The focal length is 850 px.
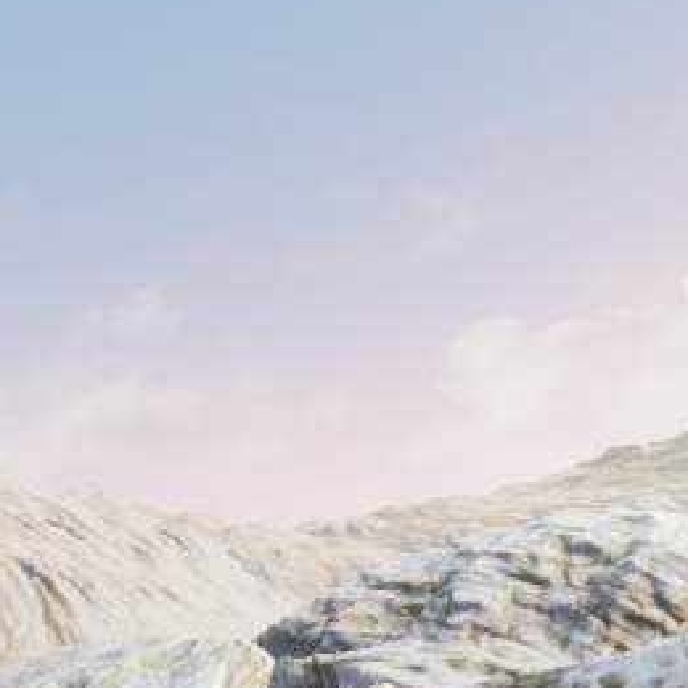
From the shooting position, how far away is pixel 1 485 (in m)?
73.9

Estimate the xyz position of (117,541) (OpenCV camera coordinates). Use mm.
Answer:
(-20319, 17671, 73449)

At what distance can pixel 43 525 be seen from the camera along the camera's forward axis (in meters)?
58.1

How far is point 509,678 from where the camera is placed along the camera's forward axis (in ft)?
36.4

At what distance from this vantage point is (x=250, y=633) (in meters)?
55.9

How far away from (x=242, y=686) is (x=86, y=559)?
134 feet

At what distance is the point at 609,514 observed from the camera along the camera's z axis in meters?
26.0

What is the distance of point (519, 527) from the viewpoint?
2539 cm

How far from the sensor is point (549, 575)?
20181mm

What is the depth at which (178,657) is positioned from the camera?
17806 millimetres

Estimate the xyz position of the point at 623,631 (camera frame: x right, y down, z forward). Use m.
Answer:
(5.38, 5.68, 17.14)

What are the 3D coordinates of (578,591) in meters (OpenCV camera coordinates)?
(4.99, 5.43, 18.91)

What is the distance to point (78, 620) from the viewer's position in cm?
4324
